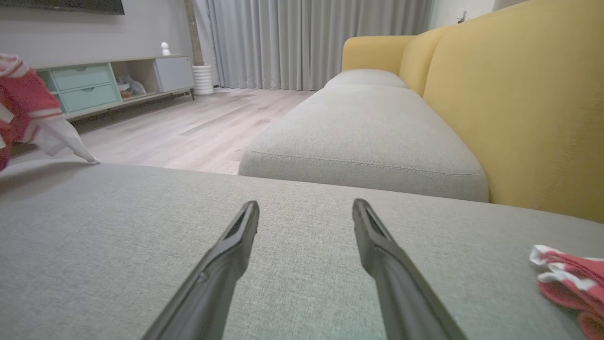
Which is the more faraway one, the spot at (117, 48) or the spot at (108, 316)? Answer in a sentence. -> My answer is the spot at (117, 48).
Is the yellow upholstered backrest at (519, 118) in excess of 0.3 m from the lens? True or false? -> true
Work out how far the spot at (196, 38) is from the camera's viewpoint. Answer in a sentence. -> It's roughly 2.83 m from the lens.
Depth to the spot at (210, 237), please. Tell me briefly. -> 0.22 m from the camera.
